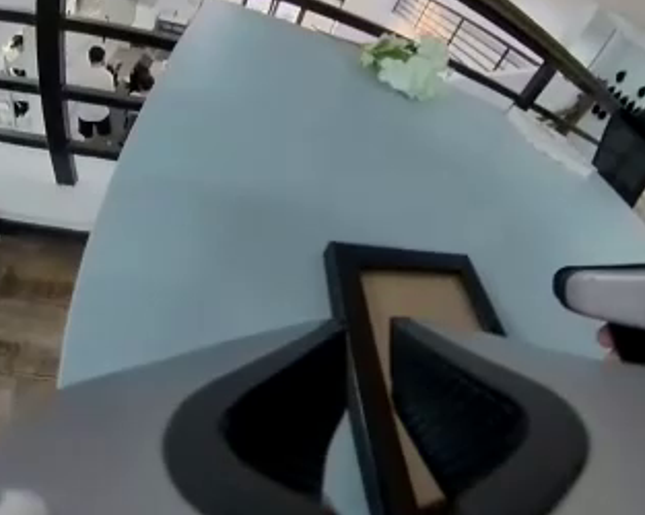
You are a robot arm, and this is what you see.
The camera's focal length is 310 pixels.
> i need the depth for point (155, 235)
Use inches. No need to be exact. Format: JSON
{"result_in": 6}
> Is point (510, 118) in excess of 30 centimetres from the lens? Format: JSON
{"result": true}
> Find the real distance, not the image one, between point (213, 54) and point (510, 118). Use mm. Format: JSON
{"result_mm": 708}
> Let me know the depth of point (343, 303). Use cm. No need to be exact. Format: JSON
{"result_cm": 16}
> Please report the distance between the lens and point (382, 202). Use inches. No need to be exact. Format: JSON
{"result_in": 9}
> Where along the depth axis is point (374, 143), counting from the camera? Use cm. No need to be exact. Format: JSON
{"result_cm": 29}
